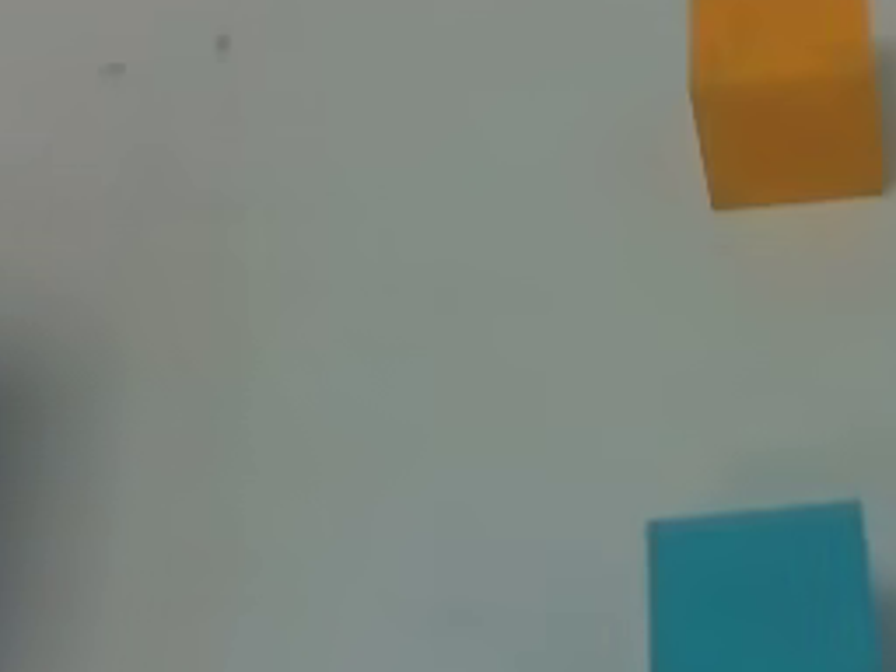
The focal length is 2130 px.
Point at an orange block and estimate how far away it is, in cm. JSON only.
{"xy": [785, 96], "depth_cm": 46.1}
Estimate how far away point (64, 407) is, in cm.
48.2
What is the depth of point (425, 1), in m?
0.558
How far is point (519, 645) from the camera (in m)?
0.428
